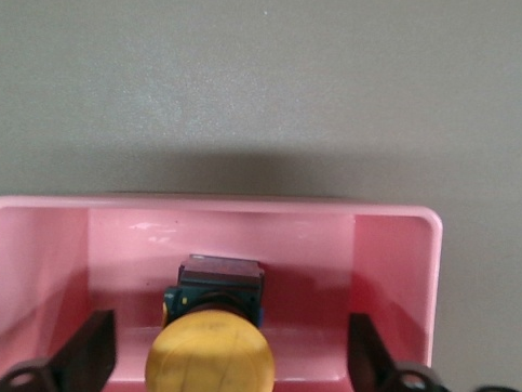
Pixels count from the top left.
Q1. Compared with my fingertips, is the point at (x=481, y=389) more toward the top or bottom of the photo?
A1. Bottom

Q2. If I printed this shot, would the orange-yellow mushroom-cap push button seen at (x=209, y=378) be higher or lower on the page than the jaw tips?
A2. Lower

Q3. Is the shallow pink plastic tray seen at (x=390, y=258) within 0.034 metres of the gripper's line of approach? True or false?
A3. False

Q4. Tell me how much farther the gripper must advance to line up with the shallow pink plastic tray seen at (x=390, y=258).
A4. 0.005 metres

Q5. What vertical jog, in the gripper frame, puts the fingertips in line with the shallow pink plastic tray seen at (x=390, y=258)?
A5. 0.025 metres up

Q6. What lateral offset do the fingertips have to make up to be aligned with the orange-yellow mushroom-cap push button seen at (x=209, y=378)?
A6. 0.005 metres to the left

